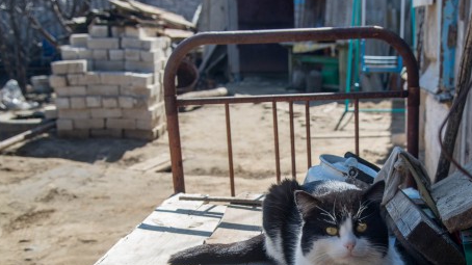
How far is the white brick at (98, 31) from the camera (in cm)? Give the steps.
Edge pixels: (88, 30), (108, 31)
Actual span ~ 30.8 cm
Span in the image = sqrt((108 - 88)**2 + (31 - 30)**2) = 20 px
Focal length ~ 580 px
Distance = focal length * actual span / span in the image = 580 * 30.8 / 20 = 893.2 cm
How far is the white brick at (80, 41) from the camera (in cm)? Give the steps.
Edge pixels: (69, 40), (87, 40)
Actual span ~ 28.5 cm
Span in the image = 87 - 69 = 18 px
Distance = focal length * actual span / span in the image = 580 * 28.5 / 18 = 918.3 cm
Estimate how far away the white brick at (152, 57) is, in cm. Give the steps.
Edge pixels: (140, 57), (166, 57)
Actual span ~ 39.2 cm
Span in the image = 166 - 140 = 26 px
Distance = focal length * actual span / span in the image = 580 * 39.2 / 26 = 874.5 cm
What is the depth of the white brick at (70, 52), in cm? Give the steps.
Edge pixels: (60, 49), (84, 49)
Actual span ~ 35.2 cm
Span in the image = 84 - 60 = 24 px
Distance = focal length * actual span / span in the image = 580 * 35.2 / 24 = 850.7 cm
